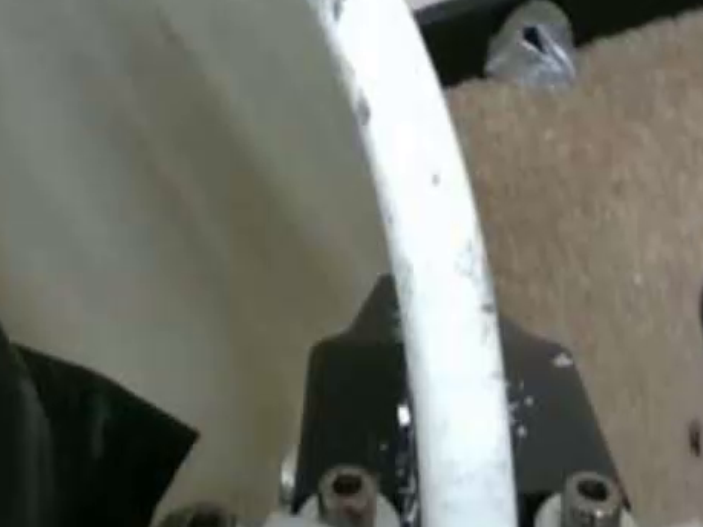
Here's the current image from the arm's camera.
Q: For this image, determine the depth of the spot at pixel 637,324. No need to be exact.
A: Its depth is about 42 centimetres.
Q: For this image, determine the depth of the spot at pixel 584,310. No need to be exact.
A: Its depth is about 43 centimetres.
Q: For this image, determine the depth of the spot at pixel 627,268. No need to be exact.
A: Its depth is about 43 centimetres.
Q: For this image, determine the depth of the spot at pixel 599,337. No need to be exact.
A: Its depth is about 42 centimetres.
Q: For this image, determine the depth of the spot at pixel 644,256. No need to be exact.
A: Its depth is about 43 centimetres.
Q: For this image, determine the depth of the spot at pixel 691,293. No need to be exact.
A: Its depth is about 41 centimetres.
